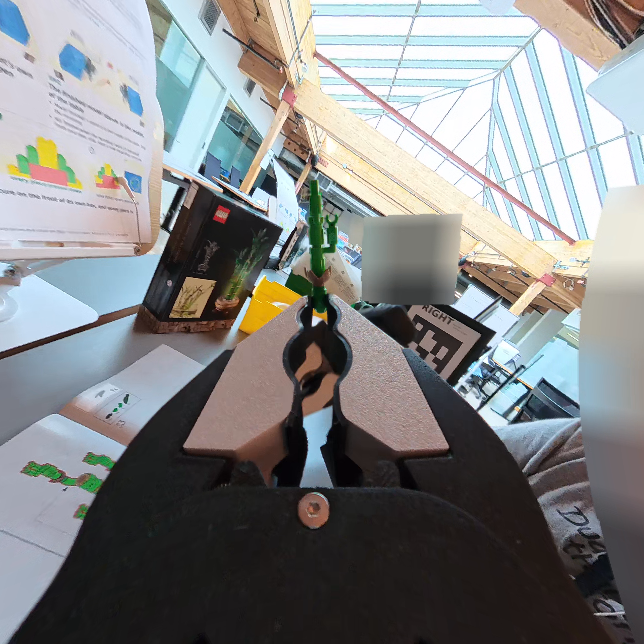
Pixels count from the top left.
[request] depth of the point at (444, 25)
[reply] Approximately 4.644 metres.
[request] Find the depth of the thin green bamboo sprig seen at (319, 240).
[reply] The camera is 0.130 metres from the thin green bamboo sprig seen at (319, 240).
[request] How far away from the viewer does the point at (497, 364) sit?
[reply] Maybe 4.542 metres.
[request] Give an estimate of the distance between the point at (444, 25) and the thin green bamboo sprig seen at (319, 240).
[reply] Just about 7.100 metres.
